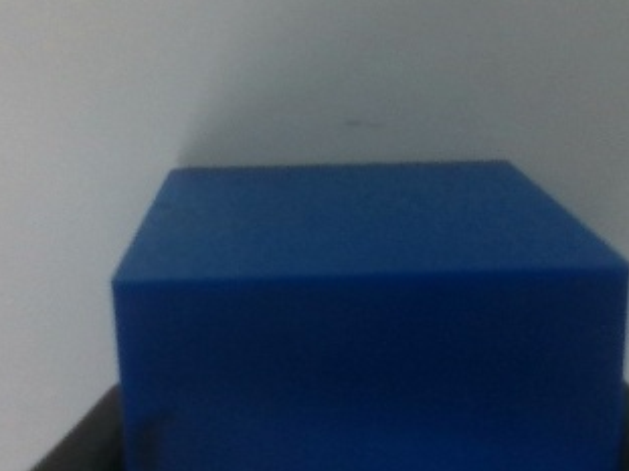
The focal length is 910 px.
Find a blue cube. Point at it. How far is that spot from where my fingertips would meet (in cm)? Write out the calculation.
Where the fingertips would meet: pixel (376, 444), depth ≈ 11.9 cm
Blue cube: pixel (371, 308), depth ≈ 9.4 cm
Ahead = object depth - fingertip depth = 9.4 - 11.9 = -2.5 cm
Right of the fingertips ≈ -0.1 cm
Down from the fingertips ≈ -2.0 cm
Total distance = sqrt(ahead^2 + right^2 + down^2) = sqrt((-2.5)^2 + (-0.1)^2 + (-2.0)^2) = 3.2 cm
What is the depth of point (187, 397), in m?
0.094
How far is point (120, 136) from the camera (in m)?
0.144
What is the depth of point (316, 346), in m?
0.094
